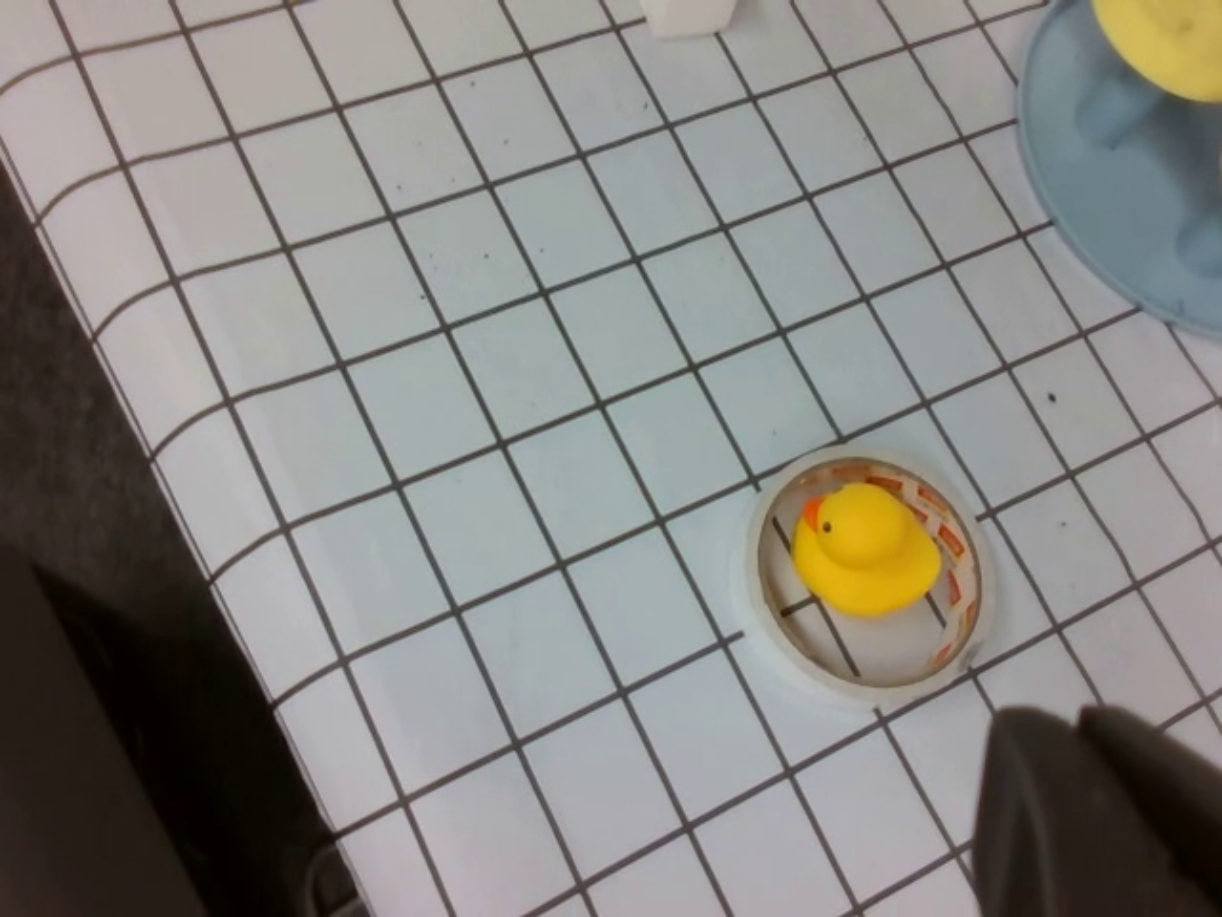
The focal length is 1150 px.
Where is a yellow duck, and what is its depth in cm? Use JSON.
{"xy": [867, 558], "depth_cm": 38.7}
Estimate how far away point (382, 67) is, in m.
0.447
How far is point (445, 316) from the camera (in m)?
0.422
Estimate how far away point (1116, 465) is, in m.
0.461
